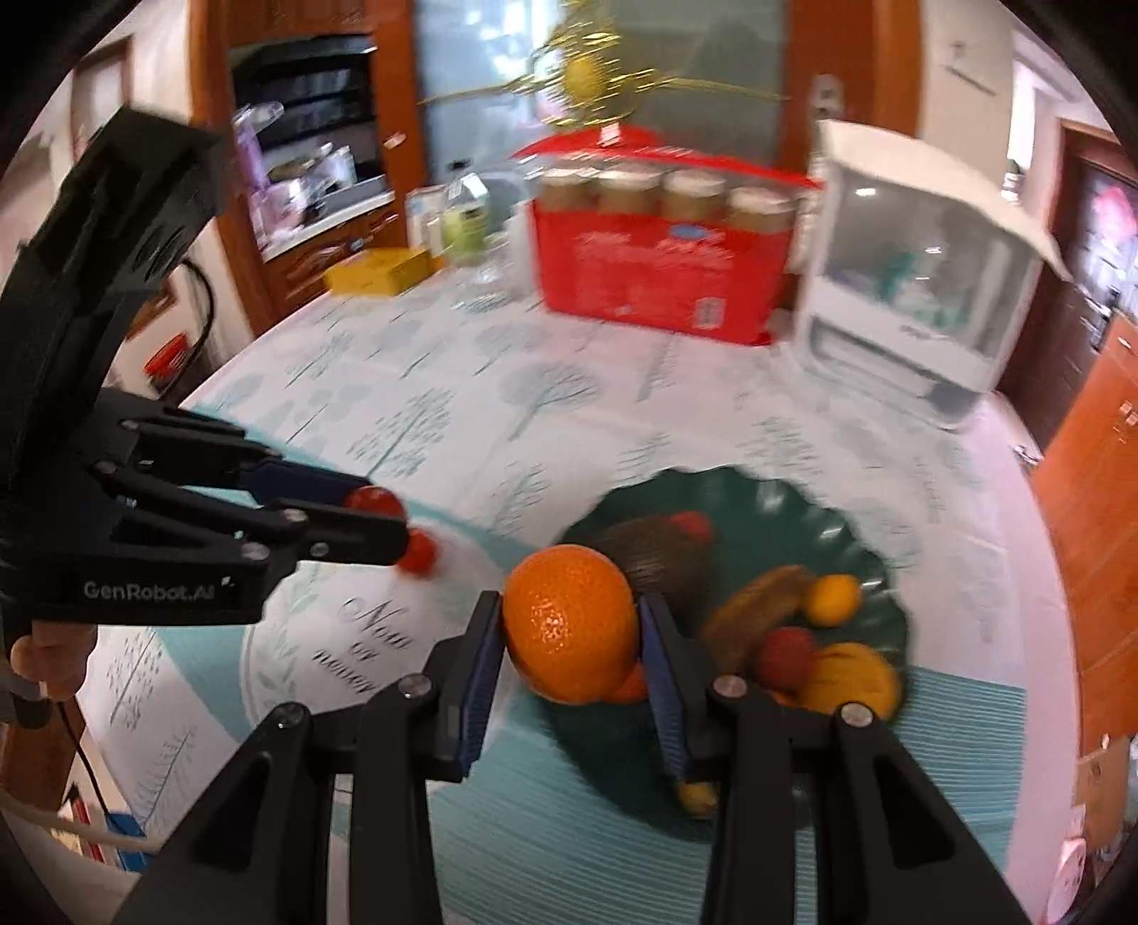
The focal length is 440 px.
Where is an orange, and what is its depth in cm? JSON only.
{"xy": [570, 624], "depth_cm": 10.3}
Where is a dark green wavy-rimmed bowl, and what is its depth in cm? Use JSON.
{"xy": [768, 525], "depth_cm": 27.9}
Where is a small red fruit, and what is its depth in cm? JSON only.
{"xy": [420, 557], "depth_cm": 26.1}
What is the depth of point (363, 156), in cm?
136.5
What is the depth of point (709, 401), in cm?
39.2
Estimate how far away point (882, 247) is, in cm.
30.3
